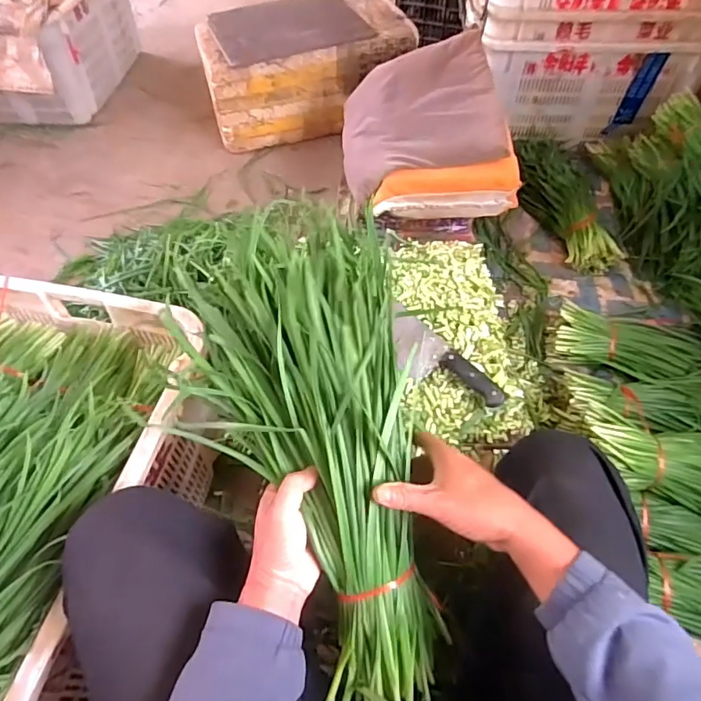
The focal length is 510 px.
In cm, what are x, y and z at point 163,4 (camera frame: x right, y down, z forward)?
(-88.4, -163.5, 230.6)

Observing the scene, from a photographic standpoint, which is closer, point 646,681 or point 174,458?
point 646,681

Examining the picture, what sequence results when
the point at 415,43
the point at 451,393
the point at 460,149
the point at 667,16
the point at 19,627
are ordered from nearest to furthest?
1. the point at 19,627
2. the point at 451,393
3. the point at 460,149
4. the point at 667,16
5. the point at 415,43

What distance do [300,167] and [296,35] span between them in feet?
1.216

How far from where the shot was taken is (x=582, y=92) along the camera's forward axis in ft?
4.442

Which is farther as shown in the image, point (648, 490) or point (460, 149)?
point (460, 149)

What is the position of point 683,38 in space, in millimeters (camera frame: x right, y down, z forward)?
(822, -771, 1204)

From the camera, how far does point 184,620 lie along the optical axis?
48.9cm

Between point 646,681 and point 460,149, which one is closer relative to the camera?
point 646,681

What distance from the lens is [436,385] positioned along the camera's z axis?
2.512 ft

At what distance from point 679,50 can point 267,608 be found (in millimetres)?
1539

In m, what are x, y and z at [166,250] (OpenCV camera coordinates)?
(-0.424, -0.231, 1.158)

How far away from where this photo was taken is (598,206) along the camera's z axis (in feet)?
4.877

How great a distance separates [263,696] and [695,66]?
162.4 centimetres

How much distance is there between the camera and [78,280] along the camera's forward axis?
1305 millimetres

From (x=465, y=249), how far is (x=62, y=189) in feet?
4.225

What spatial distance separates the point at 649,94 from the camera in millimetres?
1338

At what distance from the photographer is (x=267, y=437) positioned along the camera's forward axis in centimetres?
53.1

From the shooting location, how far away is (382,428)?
1.682ft

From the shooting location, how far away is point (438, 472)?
503 millimetres

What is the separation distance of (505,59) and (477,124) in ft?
1.197

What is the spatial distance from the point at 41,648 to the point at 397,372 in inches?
17.50

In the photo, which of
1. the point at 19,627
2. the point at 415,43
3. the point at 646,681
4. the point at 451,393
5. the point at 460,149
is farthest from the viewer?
the point at 415,43
